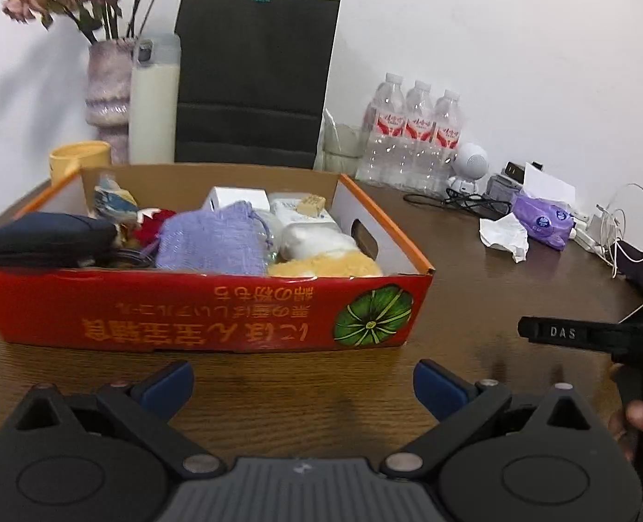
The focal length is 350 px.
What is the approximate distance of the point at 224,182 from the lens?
0.394m

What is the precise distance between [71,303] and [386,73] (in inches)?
24.43

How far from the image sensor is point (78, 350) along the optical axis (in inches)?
7.89

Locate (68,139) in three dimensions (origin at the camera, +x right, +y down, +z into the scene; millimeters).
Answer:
(-502, -257, 538)

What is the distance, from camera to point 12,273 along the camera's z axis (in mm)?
154

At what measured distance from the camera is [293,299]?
0.213 m

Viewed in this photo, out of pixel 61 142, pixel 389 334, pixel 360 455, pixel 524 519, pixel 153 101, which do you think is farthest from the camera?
pixel 61 142

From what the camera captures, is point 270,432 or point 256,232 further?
point 256,232

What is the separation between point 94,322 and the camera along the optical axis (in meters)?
0.190

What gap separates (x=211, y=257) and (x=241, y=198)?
0.344ft

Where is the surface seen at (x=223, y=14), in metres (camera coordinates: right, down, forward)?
(-0.140, -0.373, 0.412)

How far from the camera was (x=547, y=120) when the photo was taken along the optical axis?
655mm

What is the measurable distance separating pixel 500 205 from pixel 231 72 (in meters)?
0.577

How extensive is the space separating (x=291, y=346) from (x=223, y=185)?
23.6cm

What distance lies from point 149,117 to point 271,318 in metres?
0.310

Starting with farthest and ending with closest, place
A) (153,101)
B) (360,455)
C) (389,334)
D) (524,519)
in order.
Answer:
(153,101), (389,334), (360,455), (524,519)

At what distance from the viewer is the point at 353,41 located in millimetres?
544

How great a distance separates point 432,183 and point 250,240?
1.722ft

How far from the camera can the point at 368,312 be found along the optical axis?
23.4cm

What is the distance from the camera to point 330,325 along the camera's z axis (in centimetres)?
23.3

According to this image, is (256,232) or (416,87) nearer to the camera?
(256,232)

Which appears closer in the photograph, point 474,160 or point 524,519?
point 524,519

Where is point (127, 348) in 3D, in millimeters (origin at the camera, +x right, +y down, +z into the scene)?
(-133, 59, 208)
